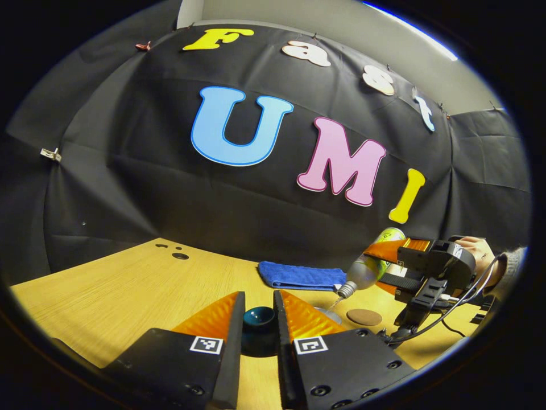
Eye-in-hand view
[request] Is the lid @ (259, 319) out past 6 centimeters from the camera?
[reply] Yes.
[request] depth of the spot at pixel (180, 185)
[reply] 58.5 centimeters.
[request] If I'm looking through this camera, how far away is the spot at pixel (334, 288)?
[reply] 49.4 centimeters.
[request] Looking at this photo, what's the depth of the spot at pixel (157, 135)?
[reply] 51.8 centimeters.
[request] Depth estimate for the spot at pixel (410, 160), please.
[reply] 73.2 centimeters.
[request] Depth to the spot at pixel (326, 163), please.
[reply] 67.2 centimeters.
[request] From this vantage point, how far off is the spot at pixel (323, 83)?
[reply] 62.7 centimeters.
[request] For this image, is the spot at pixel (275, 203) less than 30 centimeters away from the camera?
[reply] No.
